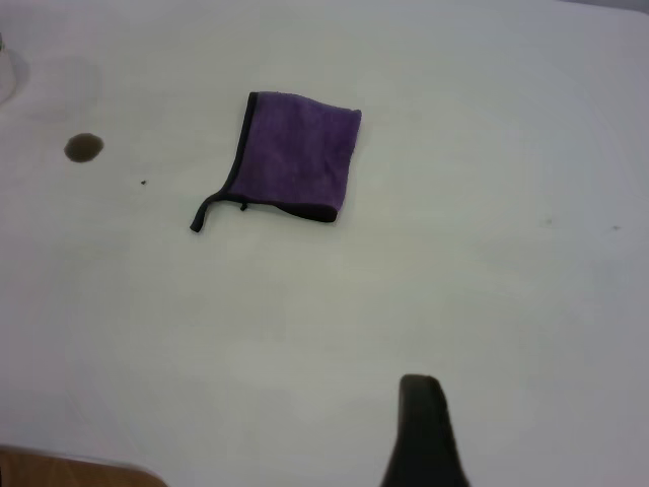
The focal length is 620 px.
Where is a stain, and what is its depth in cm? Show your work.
Pixel: (83, 148)
Endpoints: (70, 160), (95, 135)
Size in pixels = √((95 - 70)² + (160 - 135)²) = 35 px
True size ≈ 3.4 cm
Depth = focal length · true size / size in pixels = 620 · 3.4 / 35 = 60.2 cm
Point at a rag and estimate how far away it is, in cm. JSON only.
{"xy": [294, 157], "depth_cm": 57.2}
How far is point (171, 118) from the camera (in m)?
0.610
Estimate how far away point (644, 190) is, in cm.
58.0
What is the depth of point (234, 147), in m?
0.593
